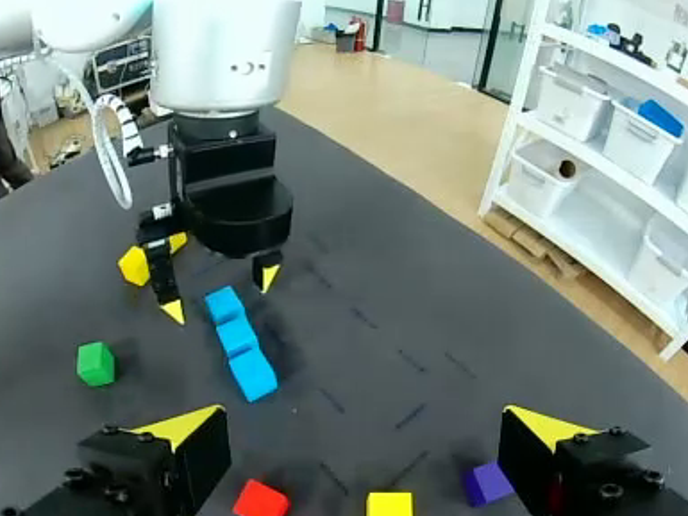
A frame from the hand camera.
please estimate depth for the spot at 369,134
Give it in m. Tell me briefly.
Depth: 2.245 m.

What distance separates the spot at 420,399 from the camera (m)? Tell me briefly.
Roughly 0.318 m.

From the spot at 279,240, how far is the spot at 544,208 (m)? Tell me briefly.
I'd say 1.481 m.

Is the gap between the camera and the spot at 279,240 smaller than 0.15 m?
no

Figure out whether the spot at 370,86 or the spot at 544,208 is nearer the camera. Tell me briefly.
That's the spot at 544,208.

